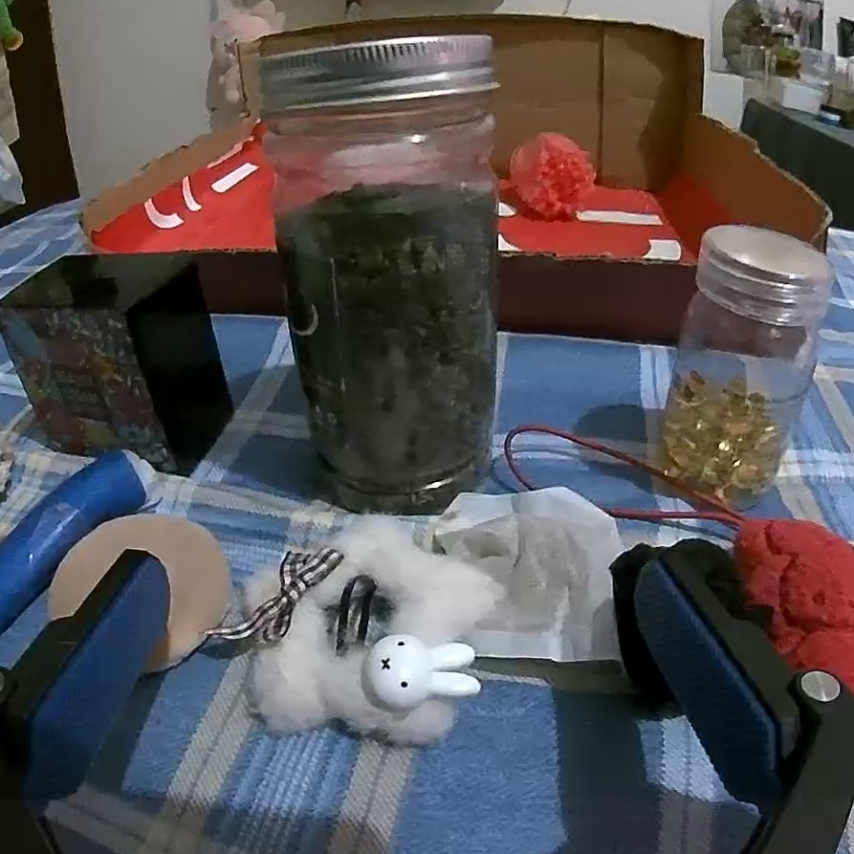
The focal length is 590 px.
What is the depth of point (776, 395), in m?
0.14
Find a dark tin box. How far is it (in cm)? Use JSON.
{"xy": [108, 365], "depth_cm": 16.5}
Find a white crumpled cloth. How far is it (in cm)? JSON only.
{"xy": [527, 547], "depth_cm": 13.7}
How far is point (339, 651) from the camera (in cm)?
11.9
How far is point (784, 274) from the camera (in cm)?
12.3
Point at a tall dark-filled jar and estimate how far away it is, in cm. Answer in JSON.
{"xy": [390, 259], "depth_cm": 12.8}
